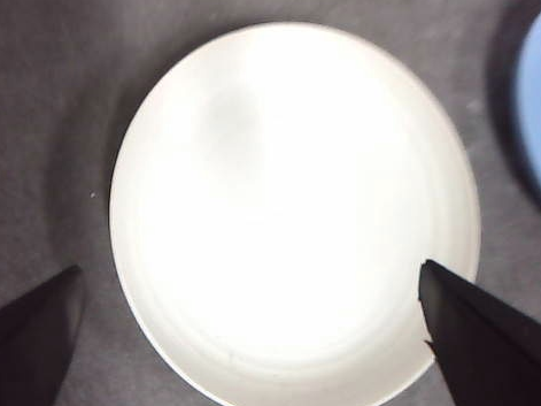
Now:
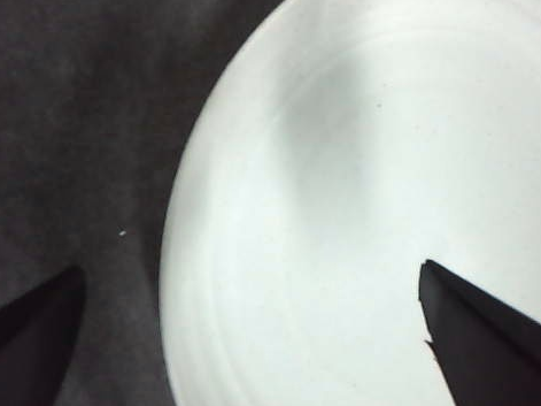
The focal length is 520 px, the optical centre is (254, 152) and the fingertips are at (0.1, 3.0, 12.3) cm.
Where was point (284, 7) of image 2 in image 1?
[193, 55]
